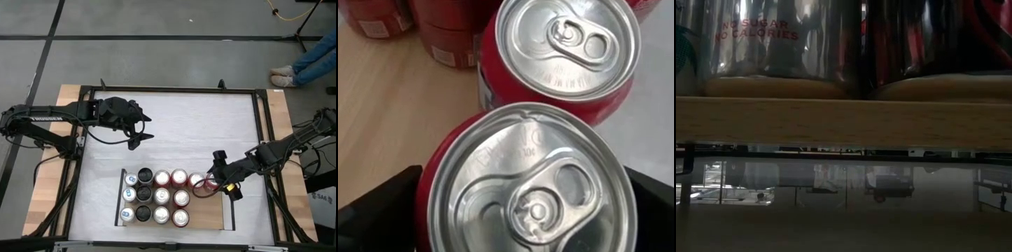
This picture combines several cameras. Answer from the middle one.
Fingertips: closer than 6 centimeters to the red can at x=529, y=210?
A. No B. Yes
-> B
